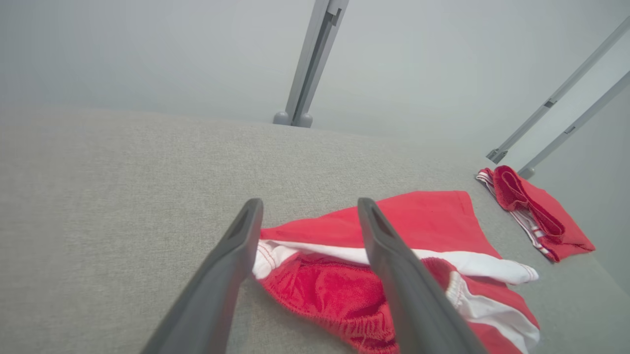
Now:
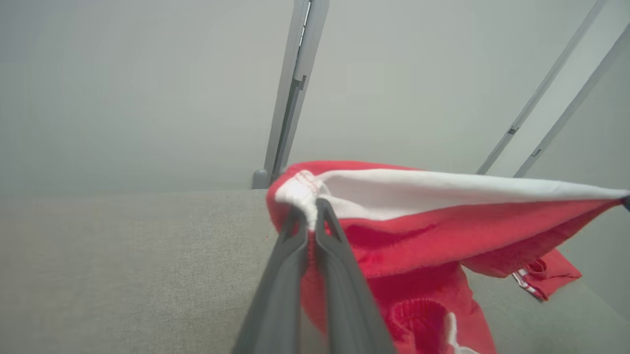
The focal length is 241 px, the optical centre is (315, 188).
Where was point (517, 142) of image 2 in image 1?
[551, 117]
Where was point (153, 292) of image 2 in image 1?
[183, 194]
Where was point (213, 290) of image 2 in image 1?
[240, 200]
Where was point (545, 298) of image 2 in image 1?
[557, 260]
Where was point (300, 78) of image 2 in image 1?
[334, 12]
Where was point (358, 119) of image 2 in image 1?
[389, 68]
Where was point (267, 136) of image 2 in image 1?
[292, 76]
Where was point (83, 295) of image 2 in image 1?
[116, 188]
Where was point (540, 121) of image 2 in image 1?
[581, 96]
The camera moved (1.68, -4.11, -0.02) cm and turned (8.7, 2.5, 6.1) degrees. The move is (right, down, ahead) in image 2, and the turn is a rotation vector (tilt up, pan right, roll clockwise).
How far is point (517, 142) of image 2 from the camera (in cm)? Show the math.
In image 1: (551, 117)
Lens distortion: too large to triangulate
Depth ≈ 104.2 cm
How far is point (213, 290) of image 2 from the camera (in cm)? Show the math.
In image 1: (240, 200)
Lens distortion: small
Corrected for the turn = (240, 200) rotated by (-8.7, -2.5, -6.1) degrees = (230, 247)
Disparity in y = 247 - 290 = -43 px
Pixels from centre = 247 - 188 = 59 px
Depth = (focal length * move down - pixels from centre * move ahead) / disparity = (241 * (-4.11) - 59 * (-0.02)) / (-43) = (-990.51 - (-1.18)) / (-43) = -989.33 / (-43) = 23.0 cm
